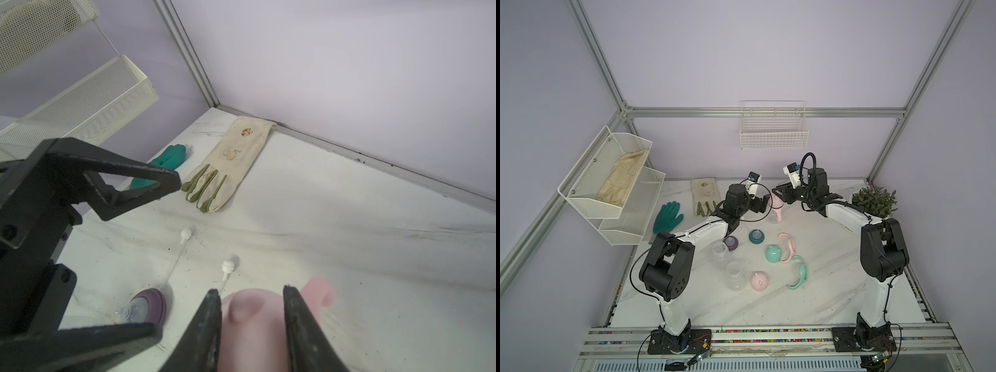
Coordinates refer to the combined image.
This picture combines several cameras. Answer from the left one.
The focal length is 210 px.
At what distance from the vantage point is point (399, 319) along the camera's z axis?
8.53 inches

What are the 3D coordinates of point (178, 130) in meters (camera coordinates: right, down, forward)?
(-0.227, -0.169, 0.680)

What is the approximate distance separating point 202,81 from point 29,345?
0.692 meters

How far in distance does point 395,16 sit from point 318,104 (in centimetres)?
16.4

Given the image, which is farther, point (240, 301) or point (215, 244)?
point (215, 244)

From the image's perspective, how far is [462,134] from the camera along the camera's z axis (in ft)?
0.781

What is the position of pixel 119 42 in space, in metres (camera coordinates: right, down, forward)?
(-0.316, -0.329, 0.511)

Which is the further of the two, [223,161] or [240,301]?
[223,161]

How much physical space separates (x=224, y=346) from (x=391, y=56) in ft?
1.026

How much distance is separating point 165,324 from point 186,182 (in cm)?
25.5

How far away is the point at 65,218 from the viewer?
0.503ft

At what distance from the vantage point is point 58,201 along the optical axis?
0.148 metres

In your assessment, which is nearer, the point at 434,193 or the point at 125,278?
the point at 434,193

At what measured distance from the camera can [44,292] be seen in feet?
0.400

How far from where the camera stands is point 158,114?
0.627m

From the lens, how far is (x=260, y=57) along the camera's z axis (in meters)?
0.411

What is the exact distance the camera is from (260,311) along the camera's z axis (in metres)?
0.101

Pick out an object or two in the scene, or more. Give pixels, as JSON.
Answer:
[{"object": "pink cap", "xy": [253, 328]}]
